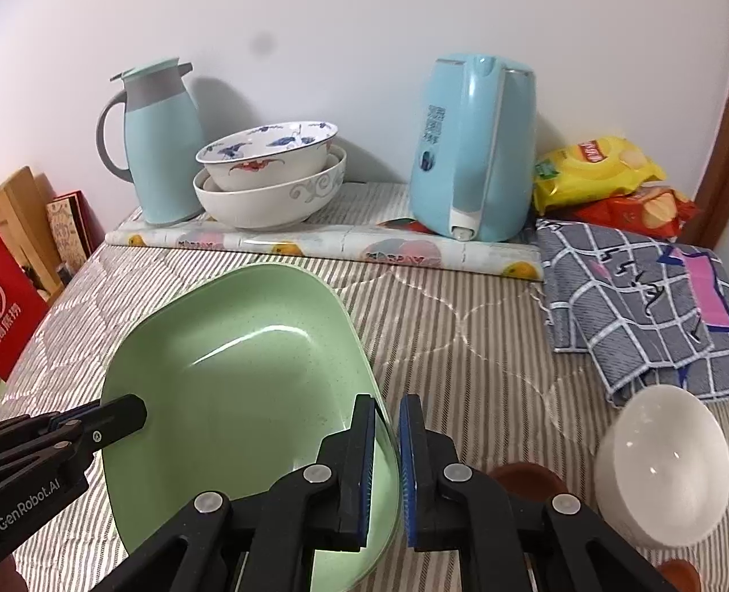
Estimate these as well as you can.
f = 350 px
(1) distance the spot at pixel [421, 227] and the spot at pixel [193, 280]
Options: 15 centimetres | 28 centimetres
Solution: 28 centimetres
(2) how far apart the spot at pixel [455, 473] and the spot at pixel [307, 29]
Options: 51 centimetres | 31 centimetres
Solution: 51 centimetres
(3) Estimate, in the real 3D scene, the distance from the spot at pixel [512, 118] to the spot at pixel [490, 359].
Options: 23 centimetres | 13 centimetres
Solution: 23 centimetres
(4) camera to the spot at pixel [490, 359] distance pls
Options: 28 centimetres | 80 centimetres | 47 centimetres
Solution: 28 centimetres
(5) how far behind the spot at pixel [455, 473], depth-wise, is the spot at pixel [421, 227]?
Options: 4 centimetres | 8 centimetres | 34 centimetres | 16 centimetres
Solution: 34 centimetres
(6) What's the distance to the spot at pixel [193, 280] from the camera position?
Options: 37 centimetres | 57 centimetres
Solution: 37 centimetres
